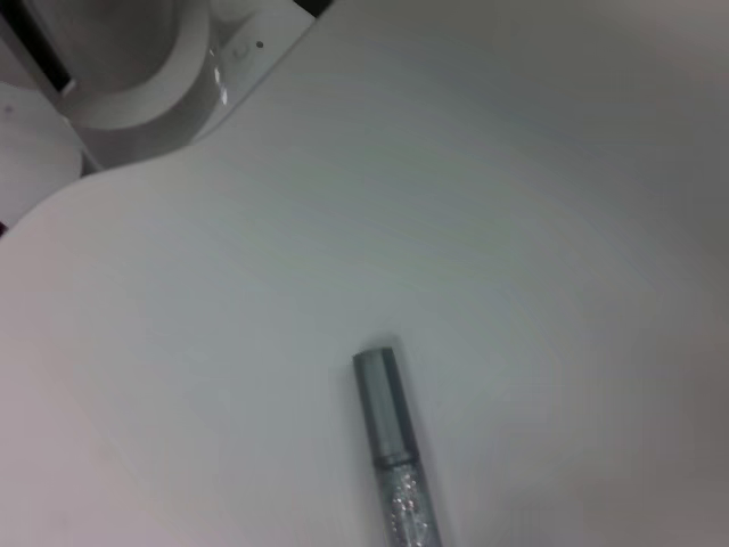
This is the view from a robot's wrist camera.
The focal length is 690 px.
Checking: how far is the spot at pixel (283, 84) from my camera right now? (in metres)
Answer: The spot at pixel (283, 84) sits about 0.227 metres away.
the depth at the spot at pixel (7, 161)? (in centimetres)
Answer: I'd estimate 69.7 centimetres.
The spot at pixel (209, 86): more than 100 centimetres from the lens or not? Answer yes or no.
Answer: No
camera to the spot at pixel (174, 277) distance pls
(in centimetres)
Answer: Approximately 21.0 centimetres.
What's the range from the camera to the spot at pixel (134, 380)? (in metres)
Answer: The camera is 0.202 metres from the spot at pixel (134, 380).
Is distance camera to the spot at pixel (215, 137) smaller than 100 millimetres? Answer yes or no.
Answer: No
